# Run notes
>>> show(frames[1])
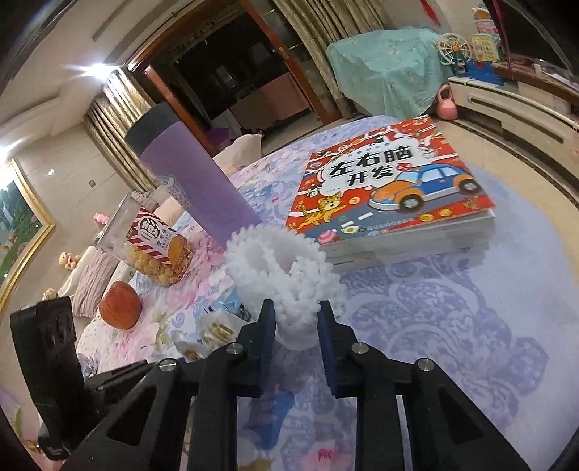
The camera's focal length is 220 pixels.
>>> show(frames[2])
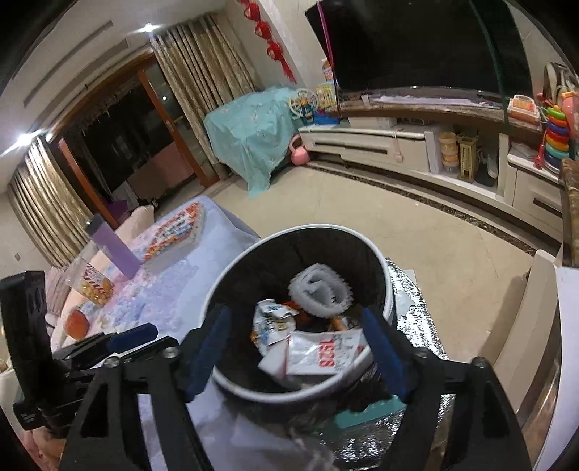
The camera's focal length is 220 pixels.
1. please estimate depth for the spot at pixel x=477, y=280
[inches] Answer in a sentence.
From where the picture was taken, the spot at pixel x=477, y=280 is about 22.4 in away.
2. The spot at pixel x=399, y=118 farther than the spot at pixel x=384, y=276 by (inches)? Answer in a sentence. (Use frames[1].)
The spot at pixel x=399, y=118 sits deeper in the scene than the spot at pixel x=384, y=276, by 40.1 in.
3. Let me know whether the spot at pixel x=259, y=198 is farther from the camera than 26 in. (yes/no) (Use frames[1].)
No
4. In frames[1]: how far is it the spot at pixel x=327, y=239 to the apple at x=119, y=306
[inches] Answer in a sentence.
The direct distance between the spot at pixel x=327, y=239 and the apple at x=119, y=306 works out to 14.6 in.
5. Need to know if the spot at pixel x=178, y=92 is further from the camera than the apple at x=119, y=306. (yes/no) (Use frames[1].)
Yes
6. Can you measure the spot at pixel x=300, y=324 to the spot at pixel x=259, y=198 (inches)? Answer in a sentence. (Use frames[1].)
Between the spot at pixel x=300, y=324 and the spot at pixel x=259, y=198, the distance is 10.6 in.
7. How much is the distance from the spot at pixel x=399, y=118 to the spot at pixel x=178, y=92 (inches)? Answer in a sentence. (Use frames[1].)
The actual distance between the spot at pixel x=399, y=118 and the spot at pixel x=178, y=92 is close to 116.3 in.
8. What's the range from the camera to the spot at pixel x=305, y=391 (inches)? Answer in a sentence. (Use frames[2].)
Measured from the camera, the spot at pixel x=305, y=391 is 5.2 in away.
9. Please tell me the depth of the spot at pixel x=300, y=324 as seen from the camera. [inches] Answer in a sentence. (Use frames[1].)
Seen from the camera, the spot at pixel x=300, y=324 lies at a depth of 4.2 in.
